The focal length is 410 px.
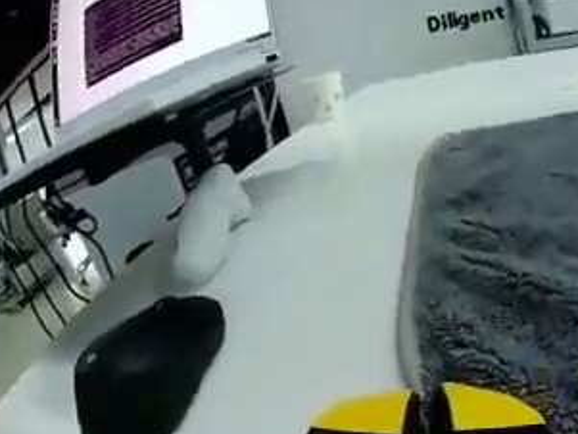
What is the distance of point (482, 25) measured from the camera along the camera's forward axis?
68.44 inches

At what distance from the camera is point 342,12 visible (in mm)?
1969

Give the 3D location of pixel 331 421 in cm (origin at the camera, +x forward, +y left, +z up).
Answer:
(8.7, -0.7, -4.8)

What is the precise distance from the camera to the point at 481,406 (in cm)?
8.3

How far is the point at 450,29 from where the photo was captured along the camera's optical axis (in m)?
1.807

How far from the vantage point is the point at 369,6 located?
1914mm

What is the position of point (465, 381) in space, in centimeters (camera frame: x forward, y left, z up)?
(11.7, -5.5, -5.5)

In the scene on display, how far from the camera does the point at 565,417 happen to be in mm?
89

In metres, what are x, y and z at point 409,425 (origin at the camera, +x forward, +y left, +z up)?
(0.083, -0.025, -0.049)

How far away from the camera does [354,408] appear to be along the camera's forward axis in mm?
92

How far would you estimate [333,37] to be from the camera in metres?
2.028

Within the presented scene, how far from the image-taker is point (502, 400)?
8.3 centimetres
